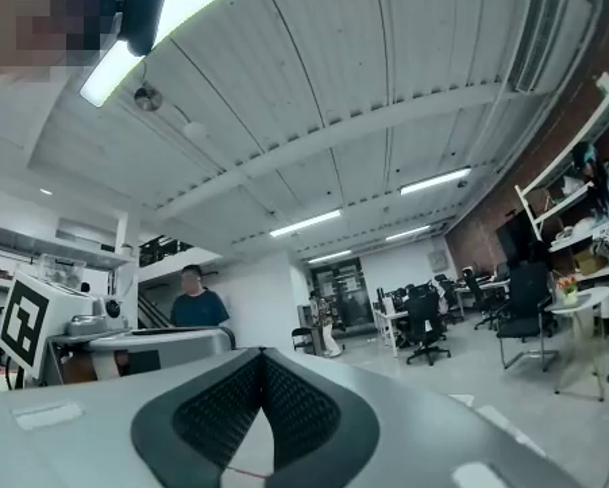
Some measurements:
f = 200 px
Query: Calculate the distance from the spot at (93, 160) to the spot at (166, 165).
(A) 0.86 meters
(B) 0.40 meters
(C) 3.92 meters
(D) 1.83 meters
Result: A
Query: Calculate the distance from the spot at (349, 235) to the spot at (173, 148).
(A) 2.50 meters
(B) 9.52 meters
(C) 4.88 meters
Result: C
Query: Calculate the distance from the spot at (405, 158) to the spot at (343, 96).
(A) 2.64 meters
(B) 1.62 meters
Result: B
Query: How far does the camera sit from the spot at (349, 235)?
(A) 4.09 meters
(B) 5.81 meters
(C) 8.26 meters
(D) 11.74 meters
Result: B
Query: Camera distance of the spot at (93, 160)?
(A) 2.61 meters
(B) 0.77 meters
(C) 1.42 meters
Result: C
